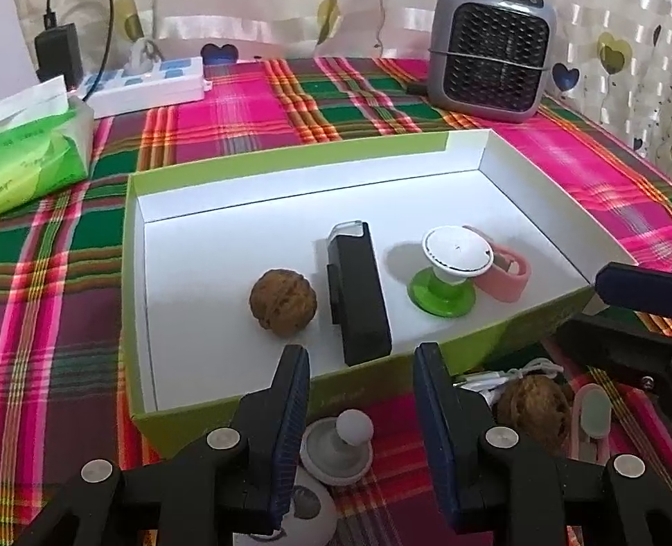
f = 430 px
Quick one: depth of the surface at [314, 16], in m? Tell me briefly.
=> The surface at [314, 16] is at a depth of 0.443 meters.
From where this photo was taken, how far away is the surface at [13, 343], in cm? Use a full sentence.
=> Looking through the camera, the surface at [13, 343] is about 17.0 centimeters away.
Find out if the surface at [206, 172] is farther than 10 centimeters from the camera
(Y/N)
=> Y
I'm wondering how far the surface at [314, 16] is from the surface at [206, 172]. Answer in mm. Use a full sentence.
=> In the real scene, the surface at [206, 172] and the surface at [314, 16] are separated by 333 millimeters, point to point.
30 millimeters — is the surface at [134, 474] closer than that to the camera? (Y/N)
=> N
